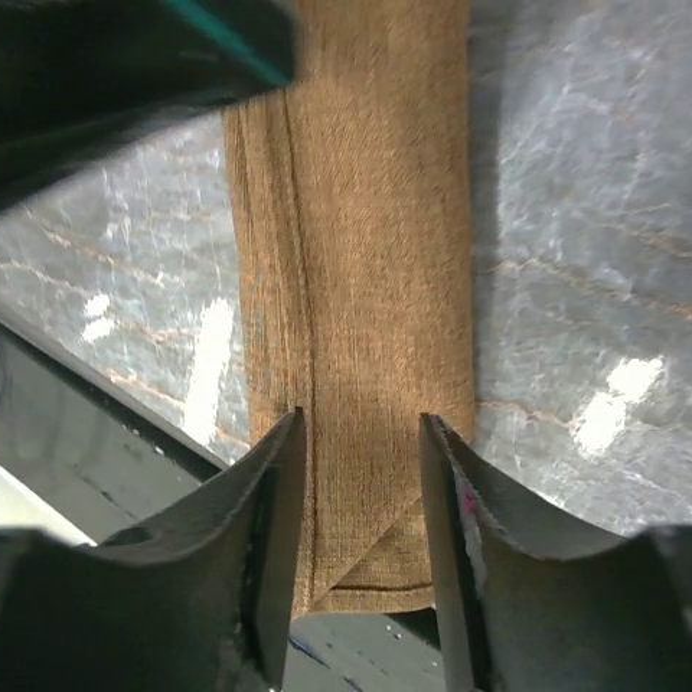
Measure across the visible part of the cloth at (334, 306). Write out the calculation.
Physical span ≈ 8.0 cm
Opposite edges: (243, 308), (471, 304)
Span in the image = √((471 - 243)² + (308 - 304)²) = 228 px
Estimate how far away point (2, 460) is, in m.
0.384
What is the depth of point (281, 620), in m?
0.105
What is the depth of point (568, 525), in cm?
7.7
